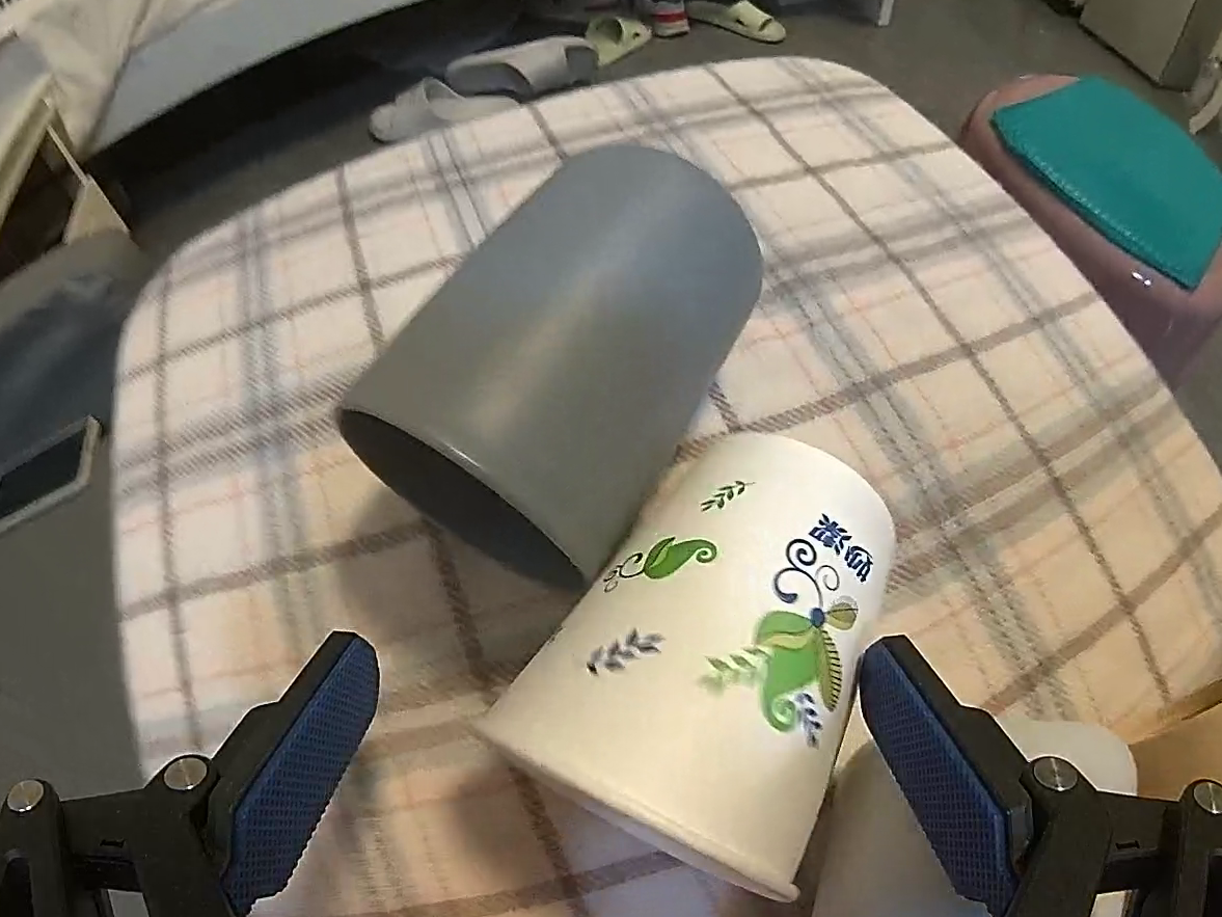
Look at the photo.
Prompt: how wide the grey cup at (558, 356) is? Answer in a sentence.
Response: I'd estimate 6.3 cm.

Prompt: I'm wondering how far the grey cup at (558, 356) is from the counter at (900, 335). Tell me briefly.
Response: Around 13.6 cm, point to point.

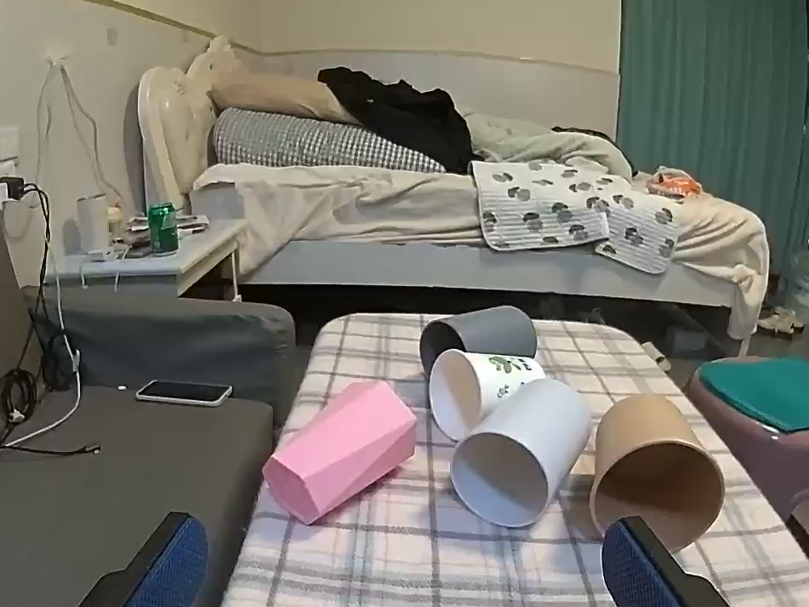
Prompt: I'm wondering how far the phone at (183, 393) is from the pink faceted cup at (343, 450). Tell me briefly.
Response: Around 62.8 cm, point to point.

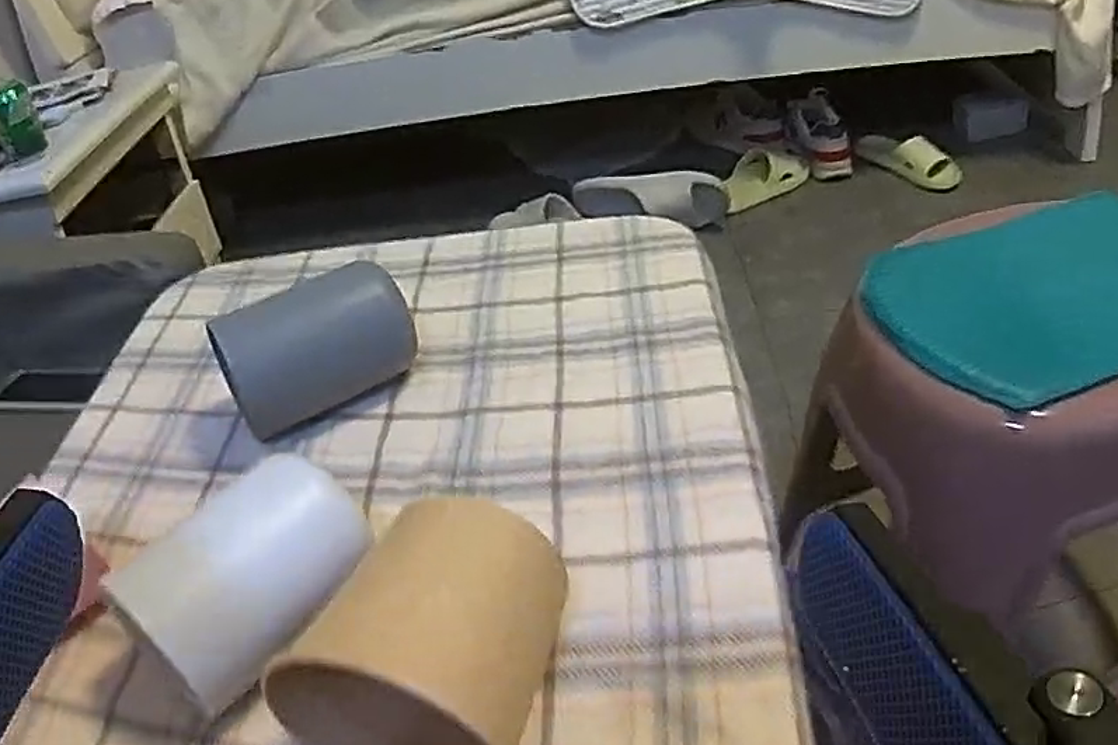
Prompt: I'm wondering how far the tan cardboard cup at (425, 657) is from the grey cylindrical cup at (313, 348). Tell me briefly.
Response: Around 22.9 cm, point to point.

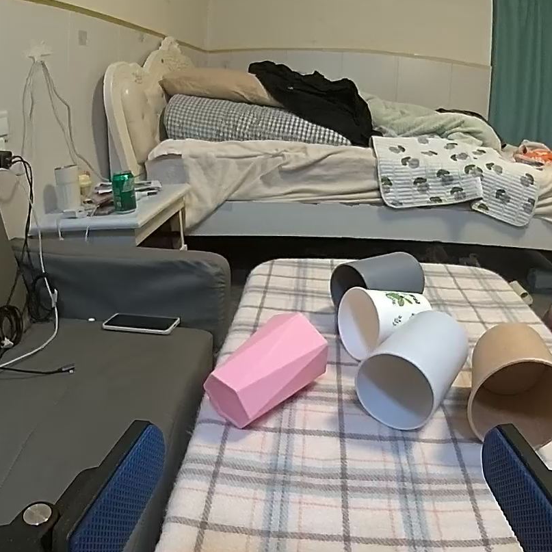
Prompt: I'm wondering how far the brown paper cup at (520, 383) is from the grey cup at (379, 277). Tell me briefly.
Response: Around 19.4 cm, point to point.

